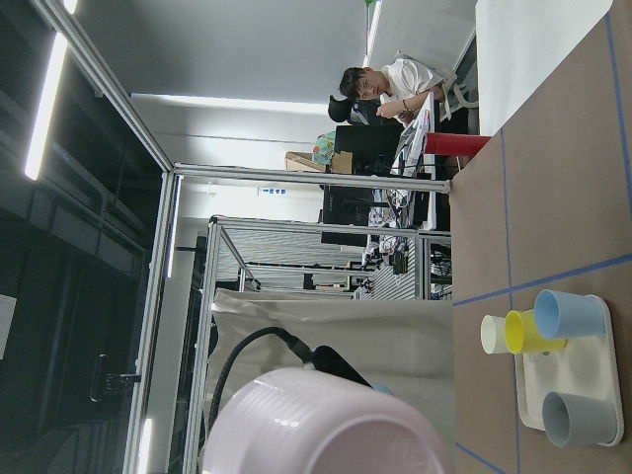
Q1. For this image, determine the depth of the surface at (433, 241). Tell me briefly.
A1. It's roughly 2107 mm from the lens.

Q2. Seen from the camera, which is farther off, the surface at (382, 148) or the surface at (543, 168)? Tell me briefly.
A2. The surface at (382, 148), I'd say.

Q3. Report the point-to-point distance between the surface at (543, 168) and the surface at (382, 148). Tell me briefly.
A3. Looks like 1435 mm.

